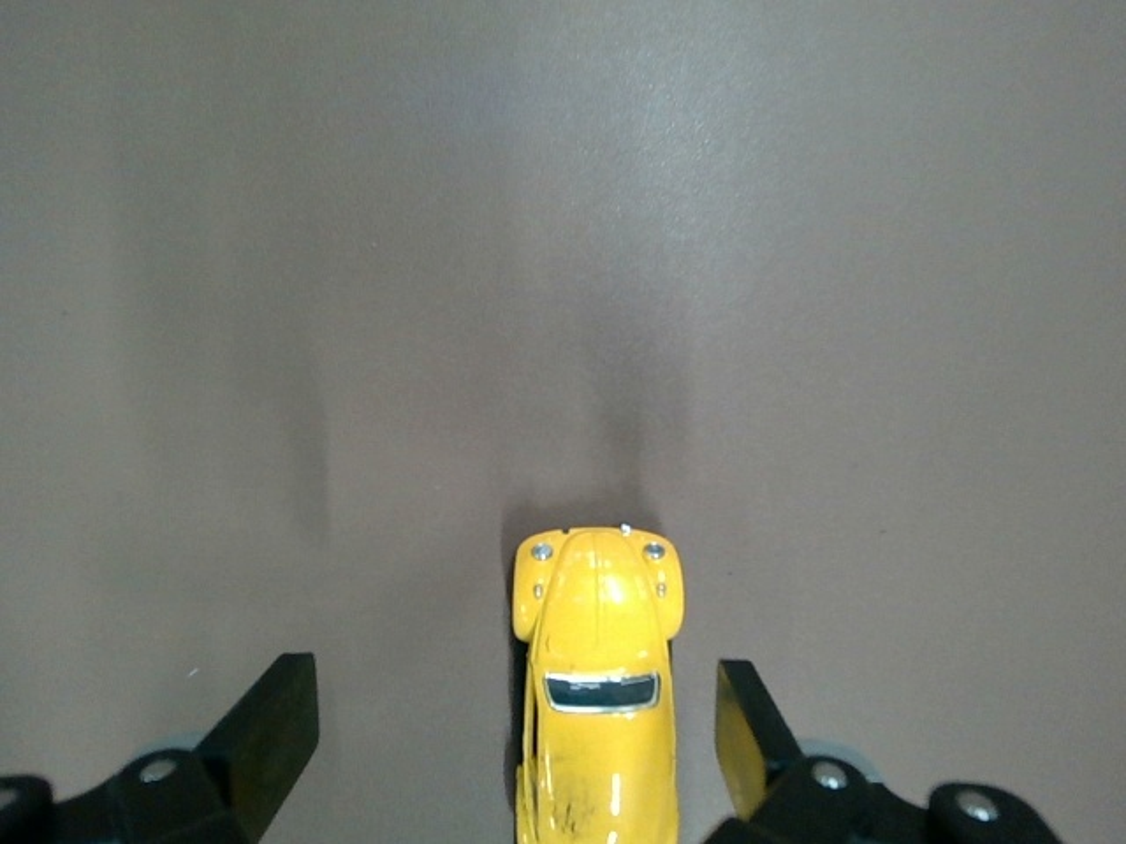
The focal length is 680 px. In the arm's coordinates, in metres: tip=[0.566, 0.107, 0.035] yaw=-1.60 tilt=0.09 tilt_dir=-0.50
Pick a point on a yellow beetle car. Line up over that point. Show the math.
Yellow beetle car: at (595, 589)
Where the gripper would land: (523, 657)
Offset right in the image: about 0.019 m
Offset up in the image: about 0.017 m
Image right, in the arm's axes = (cos(yaw), sin(yaw)) = (cos(-1.60), sin(-1.60)) = (-0.029, -1.000)
Image up, in the arm's axes = (-sin(yaw), cos(yaw)) = (1.000, -0.029)
Move = offset right * image right + offset up * image up = 0.019 * (-0.029, -1.000) + 0.017 * (1.000, -0.029) = (0.016, -0.019) m
Goal = tip + move = (0.566, 0.107) + (0.016, -0.019) = (0.582, 0.088) m
Distance to move = sqrt(0.016^2 + (-0.019)^2) = 0.025 m
Lined up before the move (within 0.02 m)? 0.025 >= 0.02, so no
